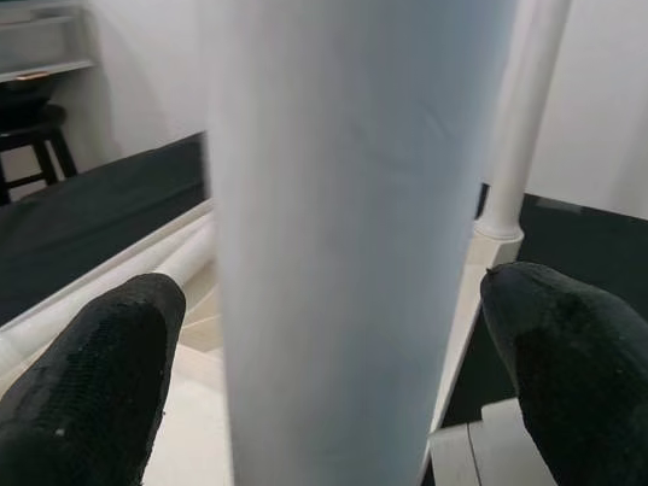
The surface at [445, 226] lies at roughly 6.1 cm from the camera.
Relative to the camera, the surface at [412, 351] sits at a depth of 6.3 cm.
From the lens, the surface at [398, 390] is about 6.6 cm away.
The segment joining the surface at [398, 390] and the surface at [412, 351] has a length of 0.6 cm.
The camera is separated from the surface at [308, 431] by 6.7 cm.
